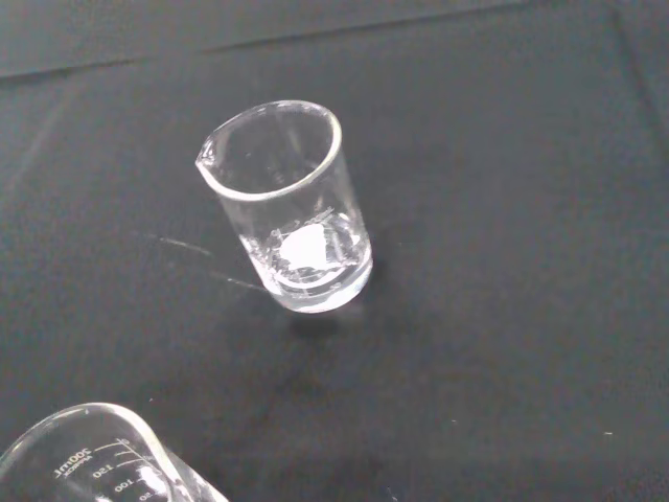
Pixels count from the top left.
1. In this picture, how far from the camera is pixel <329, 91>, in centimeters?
47.7 centimeters
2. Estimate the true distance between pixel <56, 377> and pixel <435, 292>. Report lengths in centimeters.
22.0 centimeters
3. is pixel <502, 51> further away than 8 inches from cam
yes
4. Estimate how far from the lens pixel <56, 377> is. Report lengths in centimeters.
36.7 centimeters
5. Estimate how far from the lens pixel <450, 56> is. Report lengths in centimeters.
47.1 centimeters
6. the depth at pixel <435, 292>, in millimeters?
346 millimeters
